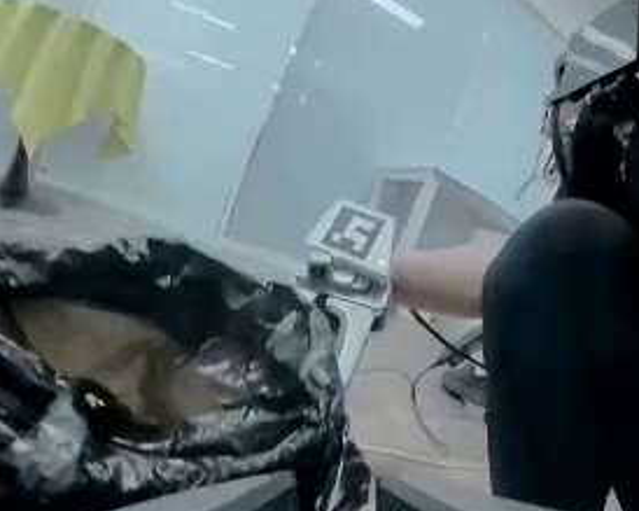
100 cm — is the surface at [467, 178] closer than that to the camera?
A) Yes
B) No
B) No

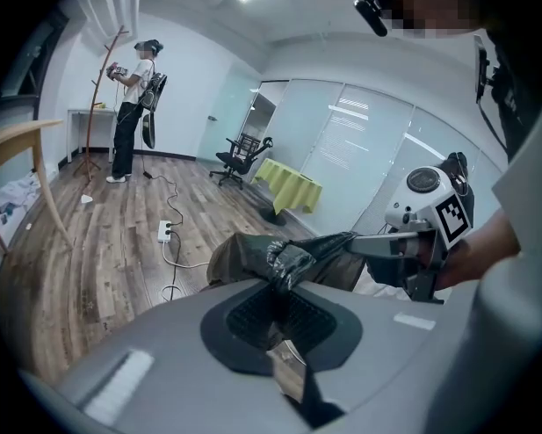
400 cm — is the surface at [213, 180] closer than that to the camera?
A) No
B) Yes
B) Yes

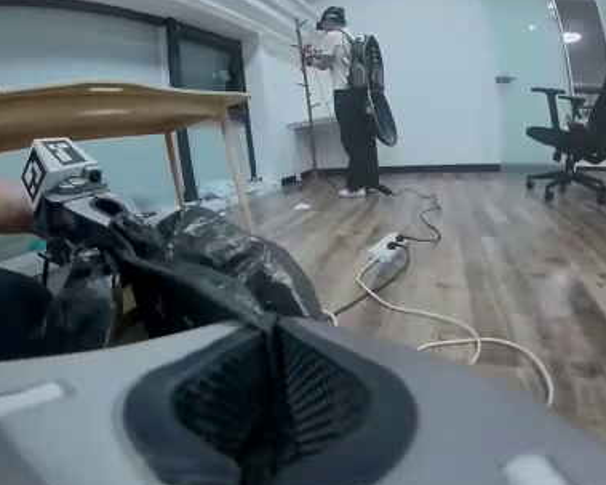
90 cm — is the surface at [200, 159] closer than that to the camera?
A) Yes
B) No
B) No

